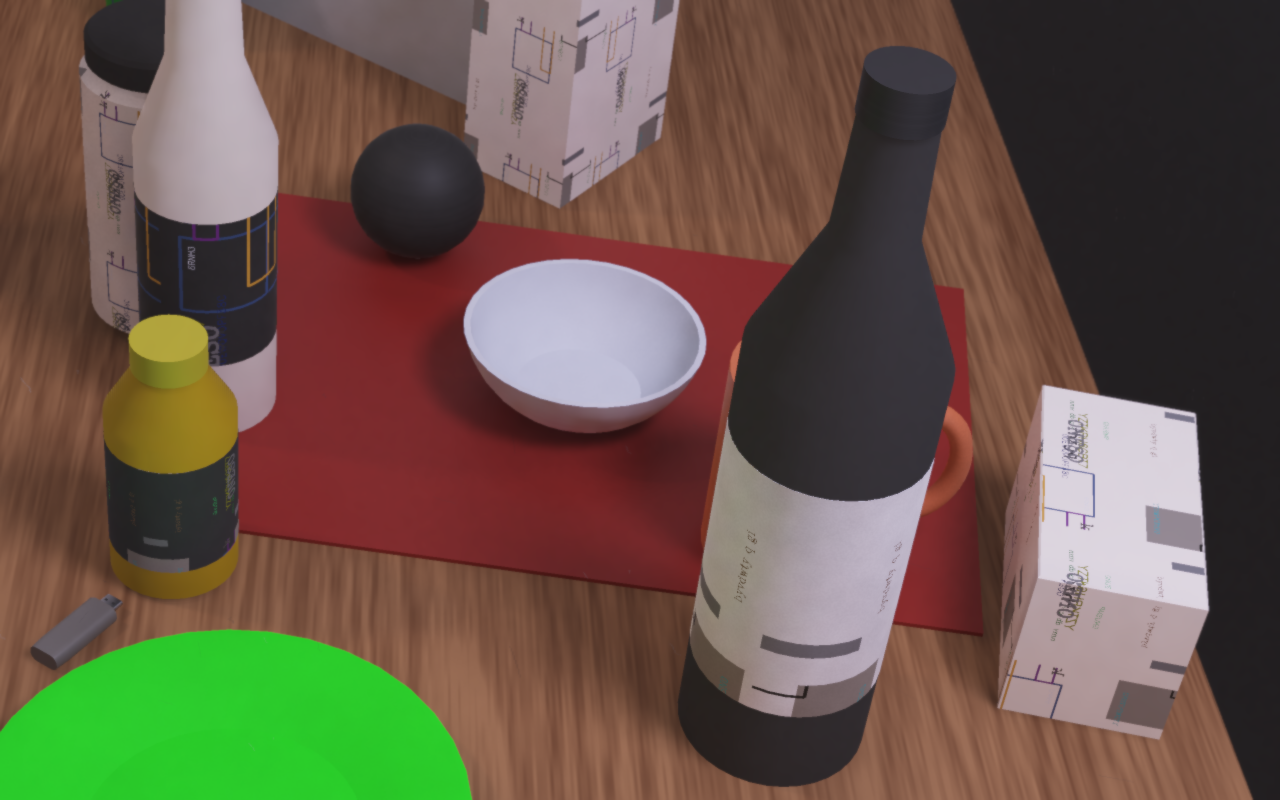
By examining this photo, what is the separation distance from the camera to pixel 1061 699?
89.3 cm

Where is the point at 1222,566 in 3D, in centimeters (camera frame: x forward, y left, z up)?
(150.1, -40.0, -11.4)

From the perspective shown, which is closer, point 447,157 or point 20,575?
point 20,575

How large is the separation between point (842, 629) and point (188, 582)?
0.273m

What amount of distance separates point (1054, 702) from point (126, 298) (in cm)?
45.4

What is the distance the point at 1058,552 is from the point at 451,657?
24.8 centimetres

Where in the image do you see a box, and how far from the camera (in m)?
(1102,564), 0.865 m

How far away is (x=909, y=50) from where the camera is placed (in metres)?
0.708

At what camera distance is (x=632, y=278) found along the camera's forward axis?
104.6 centimetres

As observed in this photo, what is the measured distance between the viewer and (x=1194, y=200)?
157.8 cm

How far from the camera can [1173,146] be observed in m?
1.623

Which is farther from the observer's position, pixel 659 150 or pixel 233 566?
pixel 659 150

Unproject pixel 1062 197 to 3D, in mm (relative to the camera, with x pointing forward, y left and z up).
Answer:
(1876, -363, 174)

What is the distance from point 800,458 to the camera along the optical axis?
75.5 cm

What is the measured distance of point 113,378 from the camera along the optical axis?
1004 mm

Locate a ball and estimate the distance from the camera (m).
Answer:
[417,191], 1.055 m

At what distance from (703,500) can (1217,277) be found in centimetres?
67.8

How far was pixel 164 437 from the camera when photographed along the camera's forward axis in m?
0.845

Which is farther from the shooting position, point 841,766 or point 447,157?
point 447,157
